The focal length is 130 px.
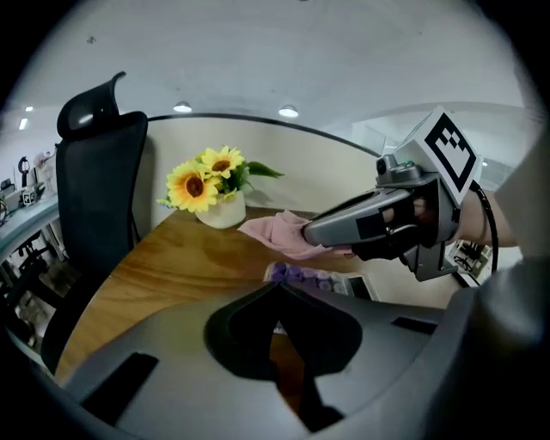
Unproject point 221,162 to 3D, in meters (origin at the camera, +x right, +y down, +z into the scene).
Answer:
(-0.107, -0.108, 0.224)

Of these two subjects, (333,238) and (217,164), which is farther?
(217,164)

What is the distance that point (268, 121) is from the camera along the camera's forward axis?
0.322 metres

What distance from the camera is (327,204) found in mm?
471

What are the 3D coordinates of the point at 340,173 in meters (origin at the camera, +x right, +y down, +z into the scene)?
(0.224, -0.166, 0.424)

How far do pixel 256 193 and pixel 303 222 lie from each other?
298 millimetres

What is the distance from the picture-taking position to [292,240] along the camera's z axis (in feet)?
0.445

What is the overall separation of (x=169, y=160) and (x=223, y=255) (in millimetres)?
357

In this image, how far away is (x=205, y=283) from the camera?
0.154 metres

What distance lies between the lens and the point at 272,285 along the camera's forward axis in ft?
0.314

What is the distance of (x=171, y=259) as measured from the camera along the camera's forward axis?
0.170 meters

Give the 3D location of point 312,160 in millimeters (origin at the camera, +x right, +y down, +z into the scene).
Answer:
(111, -191, 389)

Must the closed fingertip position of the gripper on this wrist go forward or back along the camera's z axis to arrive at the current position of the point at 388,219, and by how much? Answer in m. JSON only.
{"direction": "back", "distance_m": 0.019}

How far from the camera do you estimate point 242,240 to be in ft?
0.838

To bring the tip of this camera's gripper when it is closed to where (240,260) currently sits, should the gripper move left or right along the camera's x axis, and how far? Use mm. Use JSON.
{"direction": "left", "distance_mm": 70}

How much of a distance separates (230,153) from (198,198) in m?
0.104

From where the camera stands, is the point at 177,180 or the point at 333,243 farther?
the point at 177,180

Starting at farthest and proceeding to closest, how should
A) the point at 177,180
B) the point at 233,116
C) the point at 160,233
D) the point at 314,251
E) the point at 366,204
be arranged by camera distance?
the point at 233,116 → the point at 160,233 → the point at 177,180 → the point at 314,251 → the point at 366,204

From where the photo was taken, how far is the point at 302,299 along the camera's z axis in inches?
2.94

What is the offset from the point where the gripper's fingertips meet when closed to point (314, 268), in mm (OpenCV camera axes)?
(55, 33, 105)

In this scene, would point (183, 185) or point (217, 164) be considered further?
point (217, 164)

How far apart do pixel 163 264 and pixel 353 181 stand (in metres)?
0.588

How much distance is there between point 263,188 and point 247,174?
0.108 metres

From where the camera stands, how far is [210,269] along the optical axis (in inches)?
6.91

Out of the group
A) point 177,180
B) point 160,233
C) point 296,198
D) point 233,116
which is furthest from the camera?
point 296,198

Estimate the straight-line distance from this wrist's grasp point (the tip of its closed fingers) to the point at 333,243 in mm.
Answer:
55

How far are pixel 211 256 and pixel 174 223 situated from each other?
0.490ft
